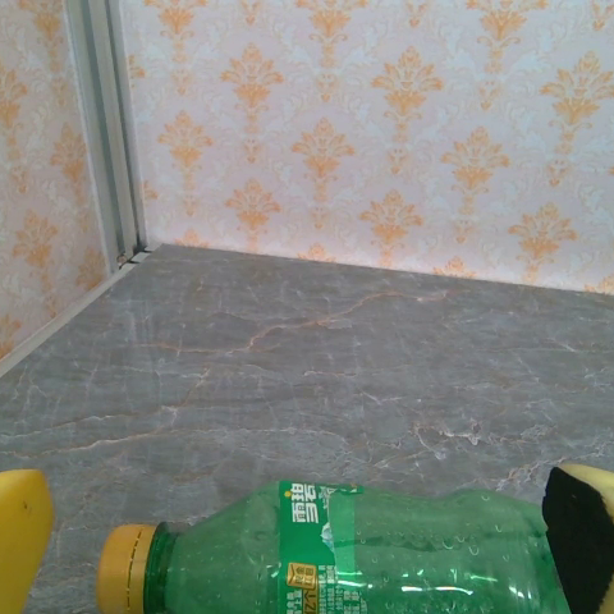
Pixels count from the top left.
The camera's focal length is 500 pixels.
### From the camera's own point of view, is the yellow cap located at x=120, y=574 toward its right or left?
Left

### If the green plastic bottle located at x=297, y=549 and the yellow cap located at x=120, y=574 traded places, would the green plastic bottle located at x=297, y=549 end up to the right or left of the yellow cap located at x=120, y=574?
Left

